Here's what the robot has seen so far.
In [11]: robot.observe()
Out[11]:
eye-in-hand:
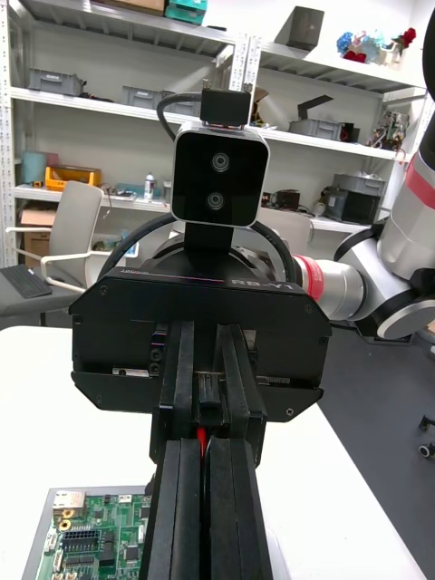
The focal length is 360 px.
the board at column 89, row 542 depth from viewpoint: 29 cm
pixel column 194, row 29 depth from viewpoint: 206 cm
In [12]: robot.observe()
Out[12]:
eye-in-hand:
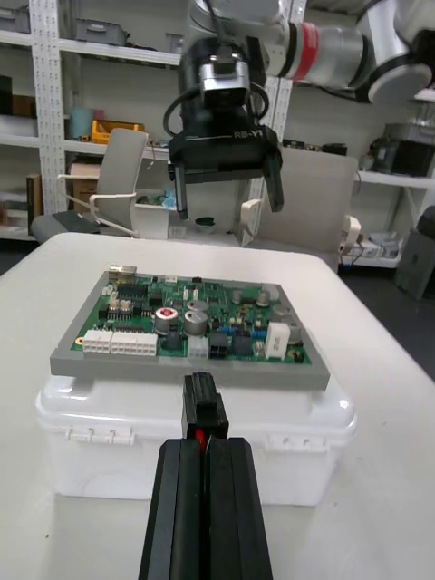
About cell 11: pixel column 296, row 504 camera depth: 53 cm
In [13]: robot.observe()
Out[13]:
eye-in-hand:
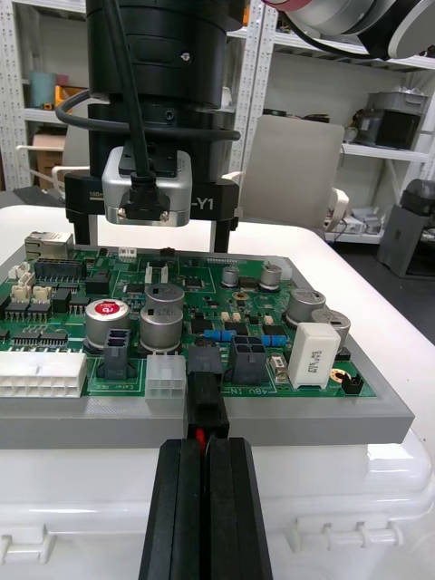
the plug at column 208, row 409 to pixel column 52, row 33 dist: 288 cm
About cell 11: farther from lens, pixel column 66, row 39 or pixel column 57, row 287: pixel column 66, row 39
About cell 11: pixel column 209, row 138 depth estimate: 16 cm
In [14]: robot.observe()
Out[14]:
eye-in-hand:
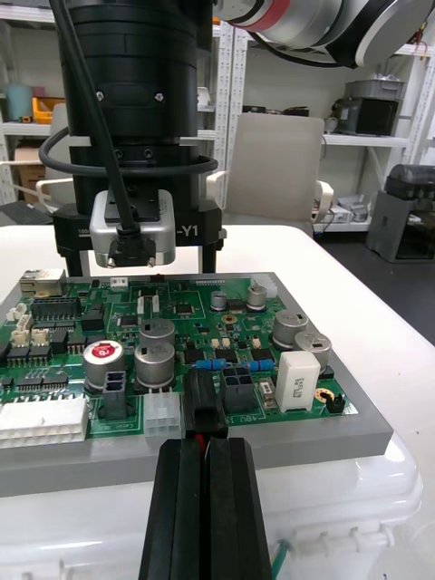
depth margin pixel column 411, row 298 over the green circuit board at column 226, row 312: 189 cm
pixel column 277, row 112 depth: 272 cm
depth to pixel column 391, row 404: 37 cm
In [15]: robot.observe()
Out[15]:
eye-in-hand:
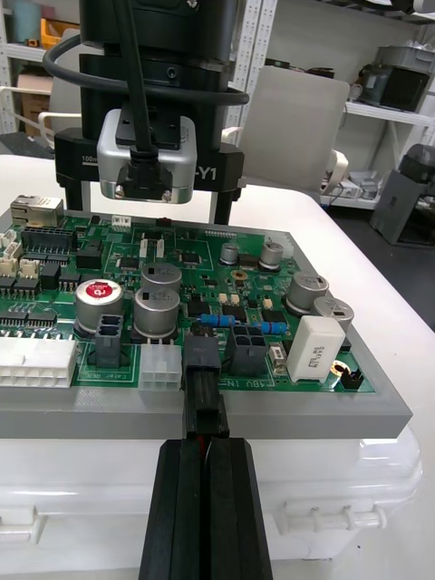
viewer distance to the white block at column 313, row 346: 12 cm
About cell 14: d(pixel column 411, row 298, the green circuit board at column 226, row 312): 222 cm
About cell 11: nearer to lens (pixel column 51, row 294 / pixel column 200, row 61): pixel column 51, row 294
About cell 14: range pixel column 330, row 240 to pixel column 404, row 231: 55 cm
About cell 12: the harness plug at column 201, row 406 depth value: 11 cm
